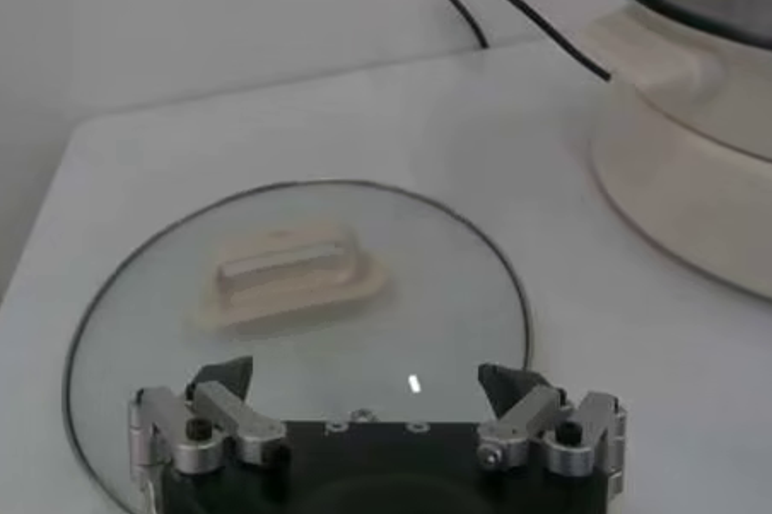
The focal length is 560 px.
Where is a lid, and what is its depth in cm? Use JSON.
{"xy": [207, 313], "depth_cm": 31.8}
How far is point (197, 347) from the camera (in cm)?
33.4
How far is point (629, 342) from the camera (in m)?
0.31
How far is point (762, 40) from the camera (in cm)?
26.2
